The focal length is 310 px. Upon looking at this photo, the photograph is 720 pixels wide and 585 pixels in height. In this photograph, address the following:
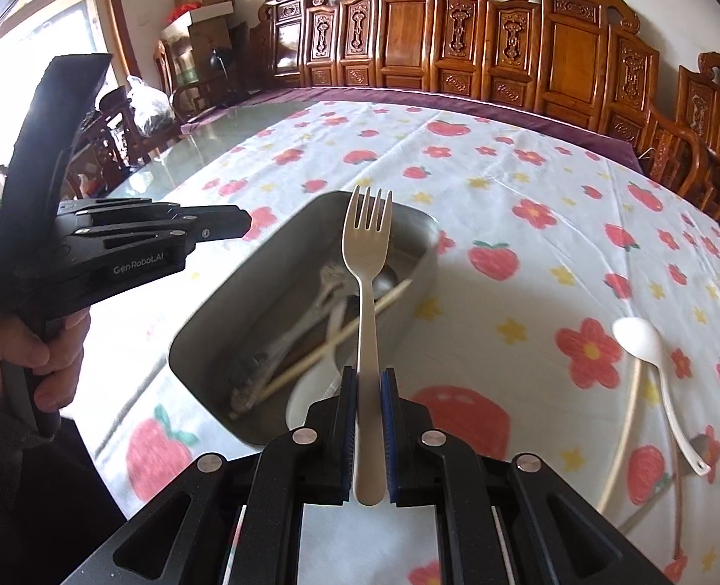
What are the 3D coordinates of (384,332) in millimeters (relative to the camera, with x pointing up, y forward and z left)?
(-25, 187, -15)

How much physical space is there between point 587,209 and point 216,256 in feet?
1.519

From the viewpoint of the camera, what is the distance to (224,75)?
1.311 m

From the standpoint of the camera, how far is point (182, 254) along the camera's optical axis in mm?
126

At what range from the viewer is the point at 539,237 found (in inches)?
11.15

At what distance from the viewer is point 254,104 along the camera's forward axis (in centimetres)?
126.0

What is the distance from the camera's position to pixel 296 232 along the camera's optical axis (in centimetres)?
26.5

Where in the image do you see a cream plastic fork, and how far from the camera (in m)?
[367,245], 0.168 m

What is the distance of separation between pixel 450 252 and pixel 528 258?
8.0 cm

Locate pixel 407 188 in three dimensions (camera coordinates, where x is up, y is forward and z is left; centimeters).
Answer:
(12.8, 36.0, -5.7)

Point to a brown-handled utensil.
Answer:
(678, 510)

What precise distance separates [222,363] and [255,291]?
0.214 feet

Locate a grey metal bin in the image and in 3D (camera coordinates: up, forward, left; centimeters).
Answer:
(205, 325), at (-2.4, 20.7, 11.5)

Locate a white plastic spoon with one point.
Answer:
(640, 343)

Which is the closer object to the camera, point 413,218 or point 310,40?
point 413,218

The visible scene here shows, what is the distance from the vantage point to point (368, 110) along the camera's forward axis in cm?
59.1

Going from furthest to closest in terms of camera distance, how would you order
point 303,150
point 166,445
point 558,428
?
point 303,150 > point 166,445 > point 558,428

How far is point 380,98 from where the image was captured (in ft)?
3.305

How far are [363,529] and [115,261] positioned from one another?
190mm

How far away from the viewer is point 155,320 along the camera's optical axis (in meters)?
0.272

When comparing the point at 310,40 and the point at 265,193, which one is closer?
the point at 265,193
